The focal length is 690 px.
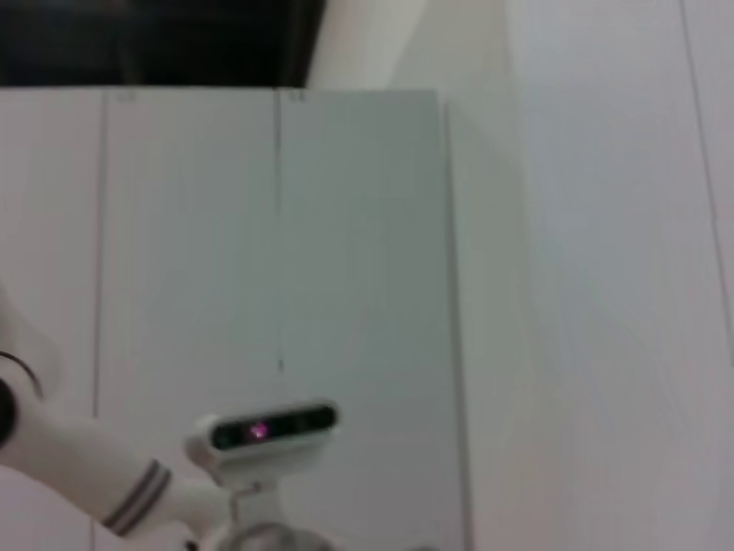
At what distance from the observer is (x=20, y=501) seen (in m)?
1.259

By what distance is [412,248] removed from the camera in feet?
4.621

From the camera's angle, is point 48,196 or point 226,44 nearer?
point 48,196

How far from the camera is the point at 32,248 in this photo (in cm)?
130.7

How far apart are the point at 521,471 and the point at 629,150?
556 mm

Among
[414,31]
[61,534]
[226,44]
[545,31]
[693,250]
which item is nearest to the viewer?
[693,250]

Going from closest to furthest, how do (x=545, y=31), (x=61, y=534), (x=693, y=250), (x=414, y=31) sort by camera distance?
1. (x=693, y=250)
2. (x=545, y=31)
3. (x=61, y=534)
4. (x=414, y=31)

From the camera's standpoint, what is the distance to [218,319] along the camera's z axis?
4.398 ft

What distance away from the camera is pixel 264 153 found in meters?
1.399

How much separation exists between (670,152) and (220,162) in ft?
2.964

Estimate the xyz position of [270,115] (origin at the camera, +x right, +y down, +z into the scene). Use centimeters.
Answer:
(-21.2, -33.1, 141.2)

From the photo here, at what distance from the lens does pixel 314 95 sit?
142.9 cm

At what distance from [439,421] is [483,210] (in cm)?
43.3

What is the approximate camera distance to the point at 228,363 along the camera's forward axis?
52.53 inches

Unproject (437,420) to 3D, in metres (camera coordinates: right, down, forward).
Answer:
(0.124, 0.282, 1.373)

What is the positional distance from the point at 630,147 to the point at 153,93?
0.966m

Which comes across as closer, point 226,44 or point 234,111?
point 234,111

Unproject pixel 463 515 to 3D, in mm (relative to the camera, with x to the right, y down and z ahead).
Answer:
(173, 462, 1357)

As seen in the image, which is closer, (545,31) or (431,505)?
(545,31)

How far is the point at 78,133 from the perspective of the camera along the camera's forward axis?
1.354 m

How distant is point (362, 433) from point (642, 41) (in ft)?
2.861

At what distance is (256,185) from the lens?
138.7cm

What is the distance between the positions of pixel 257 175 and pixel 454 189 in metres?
0.395
